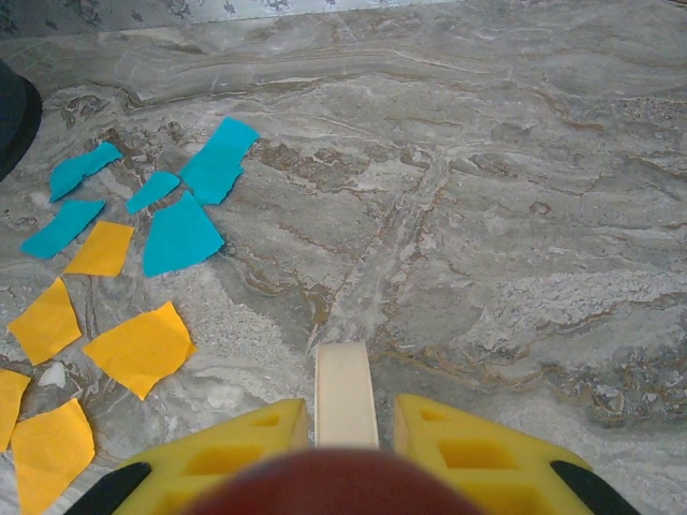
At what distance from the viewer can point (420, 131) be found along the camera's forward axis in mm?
361

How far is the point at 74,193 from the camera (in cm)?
38.6

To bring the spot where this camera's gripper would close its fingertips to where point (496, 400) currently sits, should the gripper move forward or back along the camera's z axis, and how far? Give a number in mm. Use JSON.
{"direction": "forward", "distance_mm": 158}

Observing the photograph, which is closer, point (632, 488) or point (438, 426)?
point (438, 426)

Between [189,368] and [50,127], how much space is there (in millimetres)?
330

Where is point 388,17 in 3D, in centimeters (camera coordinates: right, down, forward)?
(4.6, -25.6, 44.3)

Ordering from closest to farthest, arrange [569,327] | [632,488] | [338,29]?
[632,488]
[569,327]
[338,29]

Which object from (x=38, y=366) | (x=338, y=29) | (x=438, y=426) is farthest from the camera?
(x=338, y=29)

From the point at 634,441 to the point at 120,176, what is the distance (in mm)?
440

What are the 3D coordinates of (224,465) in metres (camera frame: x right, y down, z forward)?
(-0.021, 0.037, 0.074)

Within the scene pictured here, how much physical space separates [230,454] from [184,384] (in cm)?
23.6

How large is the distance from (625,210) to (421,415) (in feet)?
0.965

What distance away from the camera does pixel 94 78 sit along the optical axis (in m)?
0.467

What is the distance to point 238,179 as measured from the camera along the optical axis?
14.37 inches

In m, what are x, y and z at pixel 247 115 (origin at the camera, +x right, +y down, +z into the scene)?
(-0.094, -0.137, 0.402)

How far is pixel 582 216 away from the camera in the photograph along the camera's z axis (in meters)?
0.301

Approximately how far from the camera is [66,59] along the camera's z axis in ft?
1.618

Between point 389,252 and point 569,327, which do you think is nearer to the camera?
point 569,327

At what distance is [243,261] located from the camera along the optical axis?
1.065 ft

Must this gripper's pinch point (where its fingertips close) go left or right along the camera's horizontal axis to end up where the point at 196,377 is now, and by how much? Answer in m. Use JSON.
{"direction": "left", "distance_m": 0.102}

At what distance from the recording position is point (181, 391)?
11.12 inches

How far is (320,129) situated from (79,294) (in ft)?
0.799

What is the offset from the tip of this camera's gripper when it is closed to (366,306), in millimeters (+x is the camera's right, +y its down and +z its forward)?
(14, -2, 199)

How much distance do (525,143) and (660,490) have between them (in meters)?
0.248

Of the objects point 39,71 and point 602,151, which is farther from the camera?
point 39,71

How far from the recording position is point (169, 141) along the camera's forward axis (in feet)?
1.315

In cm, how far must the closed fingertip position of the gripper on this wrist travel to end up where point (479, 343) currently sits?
19.7
